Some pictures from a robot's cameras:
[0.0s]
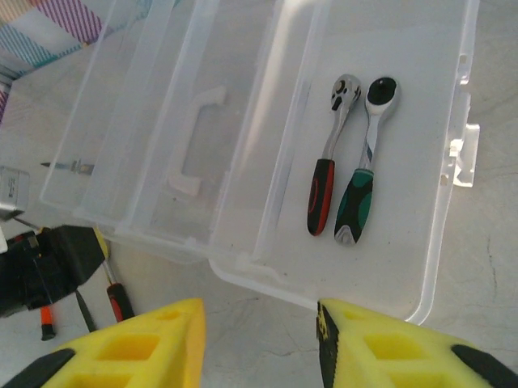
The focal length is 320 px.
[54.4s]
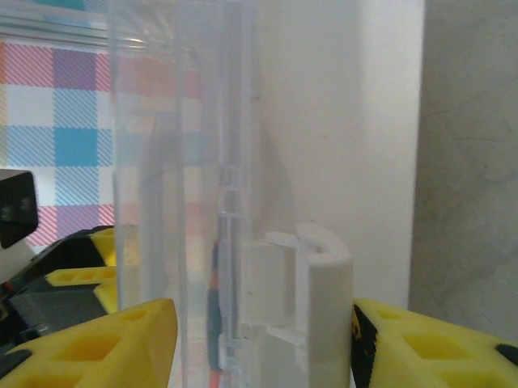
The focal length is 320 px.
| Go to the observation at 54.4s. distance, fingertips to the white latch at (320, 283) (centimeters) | 2.3 |
